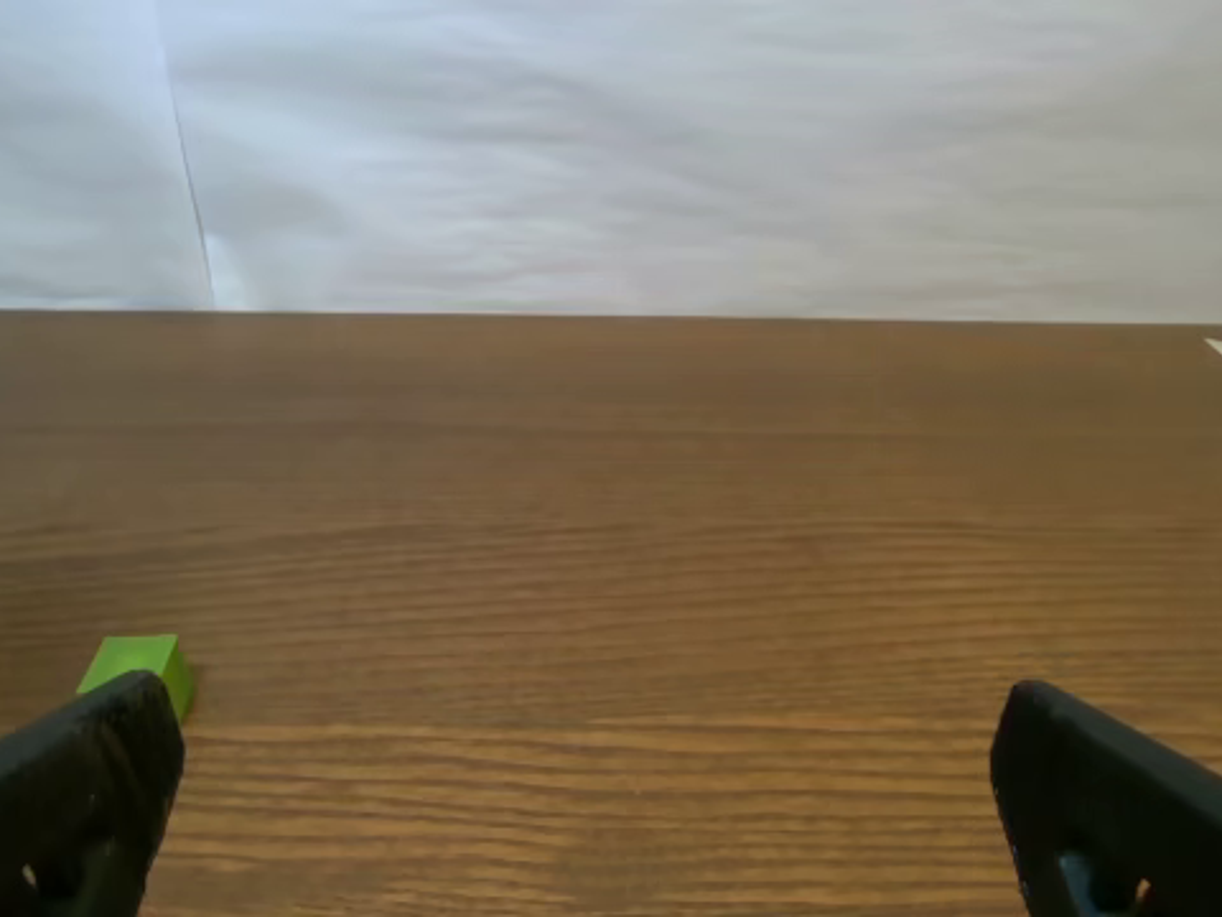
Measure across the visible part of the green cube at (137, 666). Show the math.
Actual size ≈ 3.4 cm
Edge pixels: (96, 656), (192, 681)
Size in the image = √((192 - 96)² + (681 - 656)²) = 99 px
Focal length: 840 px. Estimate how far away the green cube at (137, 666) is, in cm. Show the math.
Depth = focal length · actual size / size in the image = 840 · 3.4 / 99 = 28.8 cm
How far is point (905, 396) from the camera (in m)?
0.554
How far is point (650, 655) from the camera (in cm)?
34.7
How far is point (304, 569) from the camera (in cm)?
38.7
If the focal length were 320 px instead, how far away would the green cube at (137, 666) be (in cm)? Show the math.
Depth = focal length · actual size / size in the image = 320 · 3.4 / 99 = 11.0 cm
